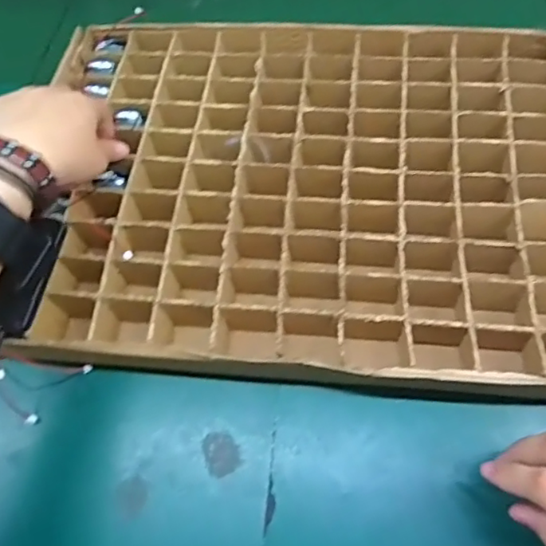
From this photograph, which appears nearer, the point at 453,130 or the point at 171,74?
the point at 453,130

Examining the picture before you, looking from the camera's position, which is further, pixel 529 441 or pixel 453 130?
pixel 453 130

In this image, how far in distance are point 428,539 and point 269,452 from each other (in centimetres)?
10.9

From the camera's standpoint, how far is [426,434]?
0.371m

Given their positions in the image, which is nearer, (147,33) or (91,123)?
(91,123)

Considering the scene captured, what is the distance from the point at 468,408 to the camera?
0.368m

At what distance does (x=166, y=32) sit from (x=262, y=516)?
1.269ft

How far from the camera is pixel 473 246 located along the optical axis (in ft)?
1.201

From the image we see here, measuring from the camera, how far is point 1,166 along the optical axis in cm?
30.3

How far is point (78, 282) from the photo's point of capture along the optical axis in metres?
0.427

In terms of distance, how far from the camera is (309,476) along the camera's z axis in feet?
1.202

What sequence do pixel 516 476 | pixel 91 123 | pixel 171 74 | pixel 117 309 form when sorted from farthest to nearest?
pixel 171 74 > pixel 117 309 > pixel 91 123 > pixel 516 476

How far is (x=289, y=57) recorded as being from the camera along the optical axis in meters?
0.449

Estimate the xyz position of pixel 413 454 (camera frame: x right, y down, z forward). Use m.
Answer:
(0.091, 0.115, 0.370)

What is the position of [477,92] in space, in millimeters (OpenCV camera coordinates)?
(160, -141, 413)

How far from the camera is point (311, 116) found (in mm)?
424

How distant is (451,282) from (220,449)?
0.598ft

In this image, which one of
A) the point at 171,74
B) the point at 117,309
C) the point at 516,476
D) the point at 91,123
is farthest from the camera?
the point at 171,74

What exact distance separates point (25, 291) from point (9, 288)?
0.012 metres

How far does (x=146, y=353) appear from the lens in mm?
360

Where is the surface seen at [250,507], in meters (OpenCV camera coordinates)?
(-0.012, 0.141, 0.361)

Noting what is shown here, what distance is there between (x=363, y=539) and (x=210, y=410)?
0.122 m

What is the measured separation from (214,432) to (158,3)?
0.743m
